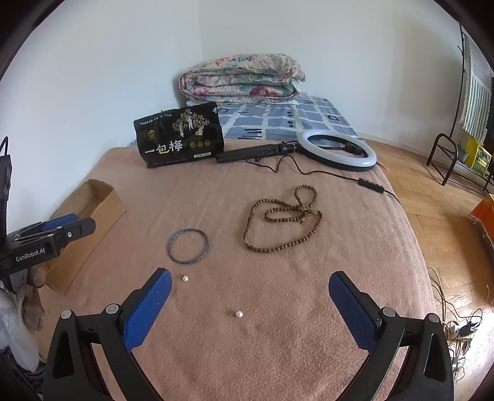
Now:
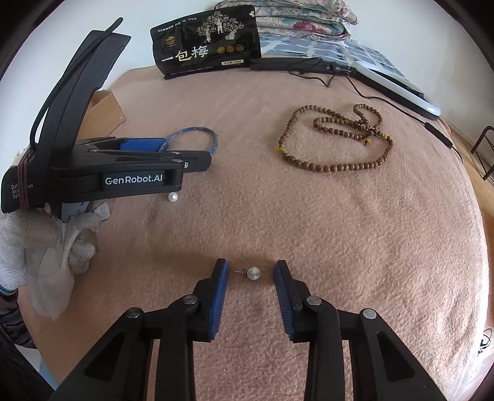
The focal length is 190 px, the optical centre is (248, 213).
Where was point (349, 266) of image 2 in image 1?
[290, 302]
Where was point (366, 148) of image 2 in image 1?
[301, 225]
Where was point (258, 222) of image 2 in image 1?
[237, 288]
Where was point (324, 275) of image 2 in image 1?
[277, 309]
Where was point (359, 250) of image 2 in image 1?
[296, 293]
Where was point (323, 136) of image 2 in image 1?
[271, 225]
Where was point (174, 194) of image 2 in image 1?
[186, 277]
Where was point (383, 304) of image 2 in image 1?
[316, 319]
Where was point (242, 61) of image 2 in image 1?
[210, 153]
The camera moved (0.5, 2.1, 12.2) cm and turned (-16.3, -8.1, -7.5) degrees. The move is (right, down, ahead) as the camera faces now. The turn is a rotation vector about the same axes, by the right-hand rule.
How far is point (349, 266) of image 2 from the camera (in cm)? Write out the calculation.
Match in image 1: (290, 302)
Lens distortion: too large to triangulate
Depth by eye ≈ 11.7 cm
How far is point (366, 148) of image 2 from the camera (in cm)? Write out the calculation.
Match in image 1: (301, 225)
Lens distortion: too large to triangulate
Depth by eye ≈ 17.1 cm
